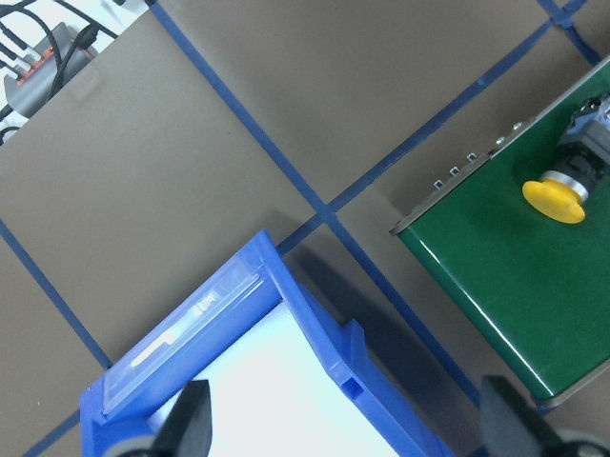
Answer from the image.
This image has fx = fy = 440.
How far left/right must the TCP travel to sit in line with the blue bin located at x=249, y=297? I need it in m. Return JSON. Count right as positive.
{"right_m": -0.058}

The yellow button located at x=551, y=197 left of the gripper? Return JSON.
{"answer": false}

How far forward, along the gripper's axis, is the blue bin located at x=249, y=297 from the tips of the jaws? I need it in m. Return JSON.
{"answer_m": 0.184}

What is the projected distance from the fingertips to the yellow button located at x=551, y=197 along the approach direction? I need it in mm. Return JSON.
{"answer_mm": 146}

